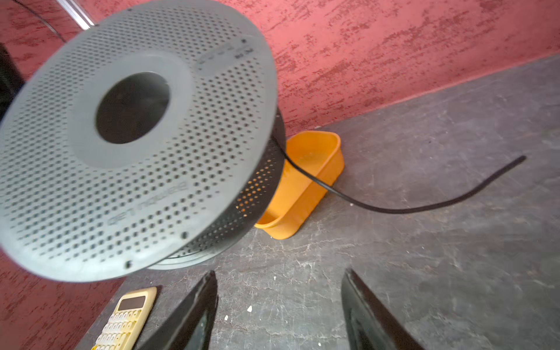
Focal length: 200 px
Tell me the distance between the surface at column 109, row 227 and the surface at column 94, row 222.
0.4 in
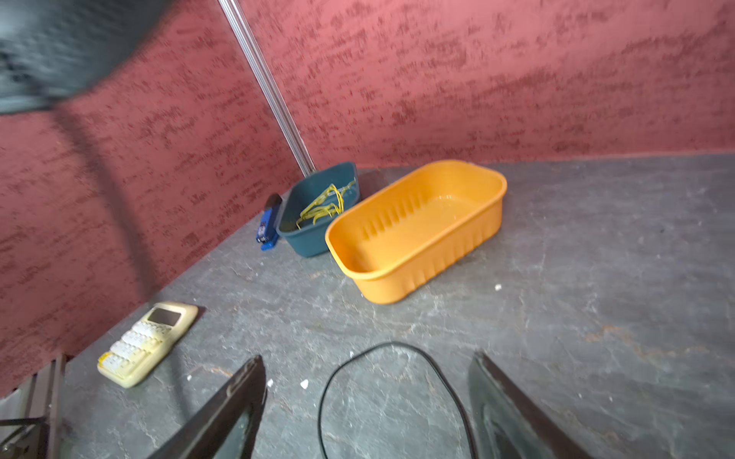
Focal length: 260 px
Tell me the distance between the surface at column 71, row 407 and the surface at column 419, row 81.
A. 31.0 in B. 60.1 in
A
